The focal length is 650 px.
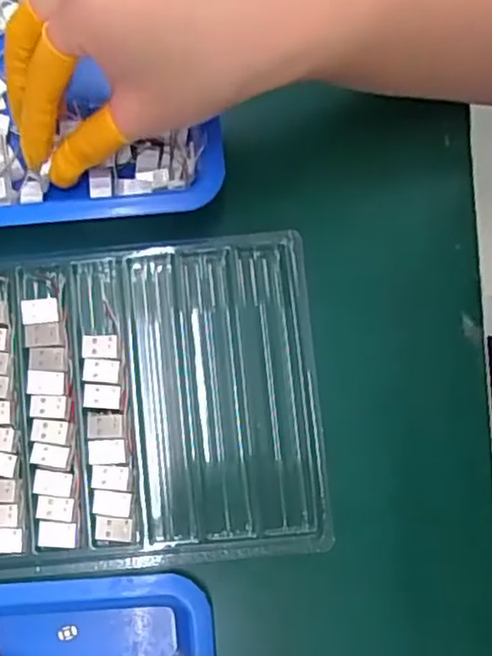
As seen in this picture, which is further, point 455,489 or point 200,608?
point 455,489

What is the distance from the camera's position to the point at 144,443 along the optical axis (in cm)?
31.8

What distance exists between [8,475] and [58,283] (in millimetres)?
103

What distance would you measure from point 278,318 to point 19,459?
0.152m

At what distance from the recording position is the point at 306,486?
32.1 centimetres

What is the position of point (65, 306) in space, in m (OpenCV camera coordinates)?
(-0.094, -0.010, 0.337)

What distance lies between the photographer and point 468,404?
0.348 meters

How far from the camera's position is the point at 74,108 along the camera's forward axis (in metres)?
0.367

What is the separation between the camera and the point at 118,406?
32.1 centimetres

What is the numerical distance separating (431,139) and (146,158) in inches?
6.01

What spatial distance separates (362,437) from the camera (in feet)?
1.135

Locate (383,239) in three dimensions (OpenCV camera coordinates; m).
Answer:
(0.070, -0.042, 0.376)

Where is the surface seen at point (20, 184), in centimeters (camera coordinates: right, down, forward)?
(-12.0, -7.2, 35.5)

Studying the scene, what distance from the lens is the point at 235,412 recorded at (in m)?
0.335

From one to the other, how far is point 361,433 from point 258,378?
2.41 inches

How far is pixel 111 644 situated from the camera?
0.938 feet

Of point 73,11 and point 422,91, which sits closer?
point 73,11

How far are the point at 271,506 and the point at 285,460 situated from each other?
25mm

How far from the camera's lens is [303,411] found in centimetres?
34.0

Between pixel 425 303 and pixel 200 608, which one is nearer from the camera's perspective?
pixel 200 608

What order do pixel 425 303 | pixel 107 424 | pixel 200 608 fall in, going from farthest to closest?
pixel 425 303 > pixel 107 424 > pixel 200 608

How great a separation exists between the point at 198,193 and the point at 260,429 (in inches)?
4.71

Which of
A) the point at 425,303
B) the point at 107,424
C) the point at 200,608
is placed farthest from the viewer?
the point at 425,303
